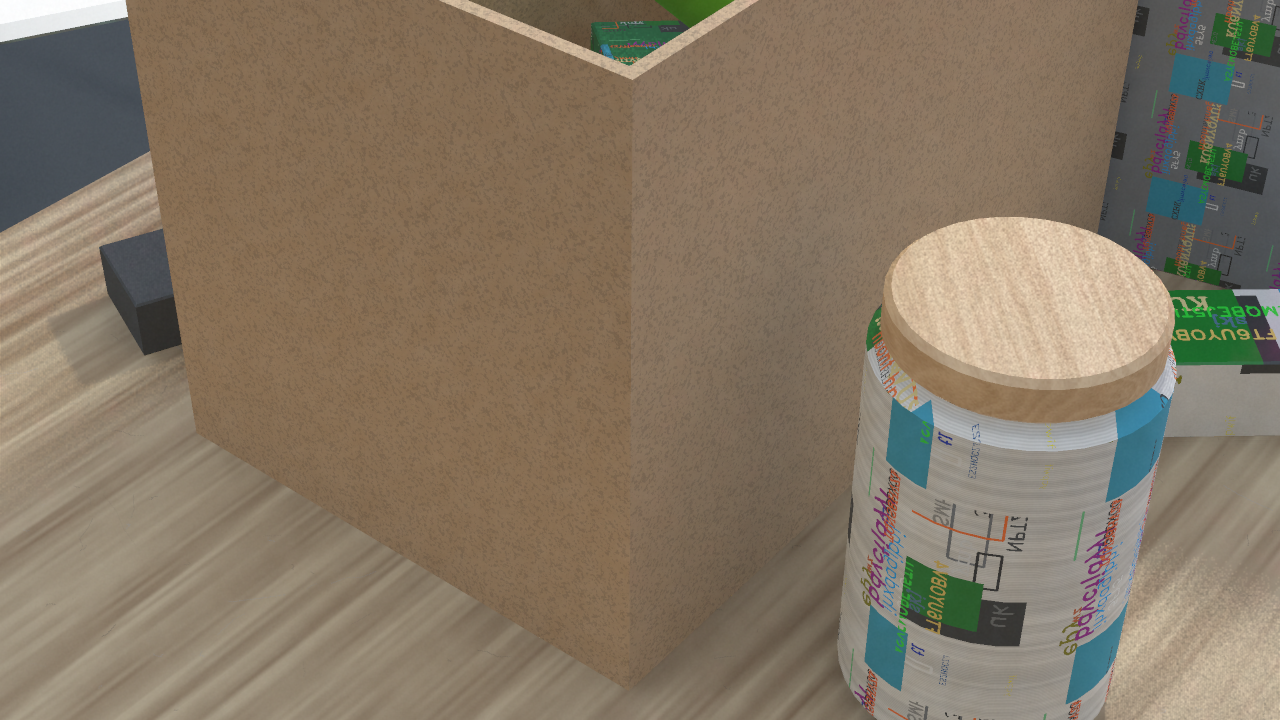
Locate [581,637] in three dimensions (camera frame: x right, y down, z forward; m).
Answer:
(-0.018, 0.087, 0.646)

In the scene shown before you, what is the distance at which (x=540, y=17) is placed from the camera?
79.9cm

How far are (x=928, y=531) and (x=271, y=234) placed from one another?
22.8cm

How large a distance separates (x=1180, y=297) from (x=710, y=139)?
27.3cm

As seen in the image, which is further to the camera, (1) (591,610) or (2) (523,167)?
(1) (591,610)

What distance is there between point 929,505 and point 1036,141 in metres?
0.21

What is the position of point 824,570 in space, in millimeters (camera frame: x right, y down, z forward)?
(62, 71, 687)

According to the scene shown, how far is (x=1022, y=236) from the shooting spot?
0.58 meters

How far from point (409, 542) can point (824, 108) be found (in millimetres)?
207

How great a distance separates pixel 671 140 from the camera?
0.53m

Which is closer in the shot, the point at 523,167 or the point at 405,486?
the point at 523,167

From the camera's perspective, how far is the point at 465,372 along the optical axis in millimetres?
615

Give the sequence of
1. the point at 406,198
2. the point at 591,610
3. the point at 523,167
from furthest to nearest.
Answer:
the point at 591,610
the point at 406,198
the point at 523,167

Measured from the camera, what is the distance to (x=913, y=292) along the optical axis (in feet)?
1.84

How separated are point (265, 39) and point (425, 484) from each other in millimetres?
153

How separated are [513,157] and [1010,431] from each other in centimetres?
15.1

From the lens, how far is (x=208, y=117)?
63.6cm

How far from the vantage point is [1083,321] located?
55.2 cm

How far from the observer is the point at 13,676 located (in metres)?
0.65

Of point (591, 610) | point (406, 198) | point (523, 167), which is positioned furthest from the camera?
point (591, 610)

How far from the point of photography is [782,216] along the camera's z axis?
0.60 meters

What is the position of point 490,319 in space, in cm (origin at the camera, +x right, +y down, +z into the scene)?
(-4.3, -1.2, 59.4)

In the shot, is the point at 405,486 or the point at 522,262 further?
the point at 405,486
